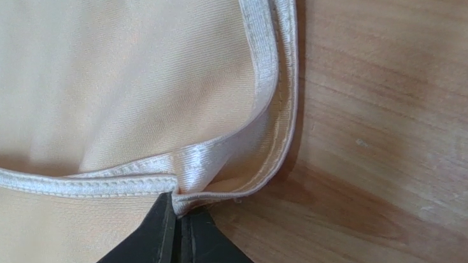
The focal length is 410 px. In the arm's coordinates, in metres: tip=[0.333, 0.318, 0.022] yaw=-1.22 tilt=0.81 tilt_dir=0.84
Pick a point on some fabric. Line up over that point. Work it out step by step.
Fabric: pixel (43, 76)
Where the gripper would land: (183, 201)
Error right in the picture ≈ -0.064 m
Error up in the picture ≈ 0.047 m
Picture right, in the arm's axes = (cos(yaw), sin(yaw)) = (cos(-1.22), sin(-1.22)) = (0.344, -0.939)
Picture up, in the arm's axes = (-sin(yaw), cos(yaw)) = (0.939, 0.344)
Move = error right * picture right + error up * picture up = -0.064 * (0.344, -0.939) + 0.047 * (0.939, 0.344) = (0.022, 0.076) m
Target = tip + move = (0.333, 0.318) + (0.022, 0.076) = (0.355, 0.394) m
Length of the move = sqrt(0.022^2 + 0.076^2) = 0.079 m
Lined up before the move (within 0.02 m)? 0.079 >= 0.02, so no
